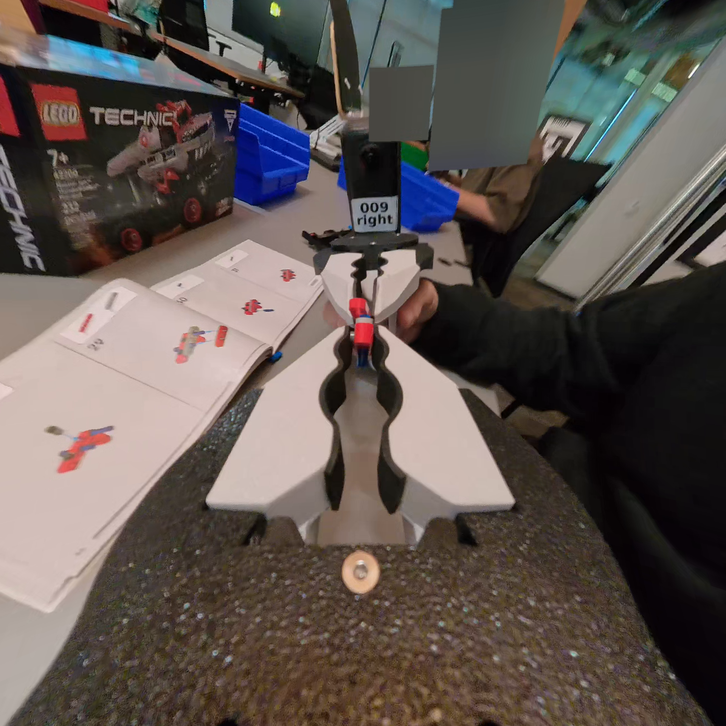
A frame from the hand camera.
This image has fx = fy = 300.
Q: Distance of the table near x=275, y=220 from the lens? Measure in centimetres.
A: Approximately 50.6 centimetres.
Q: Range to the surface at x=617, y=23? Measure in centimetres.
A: 336.6 centimetres from the camera.
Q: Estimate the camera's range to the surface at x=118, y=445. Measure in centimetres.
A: That's 17.8 centimetres.
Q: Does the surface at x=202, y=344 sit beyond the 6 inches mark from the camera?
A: Yes.
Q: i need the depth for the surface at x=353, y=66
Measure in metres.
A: Maybe 1.090 metres.
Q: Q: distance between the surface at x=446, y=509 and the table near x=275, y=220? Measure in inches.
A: I get 21.3 inches.
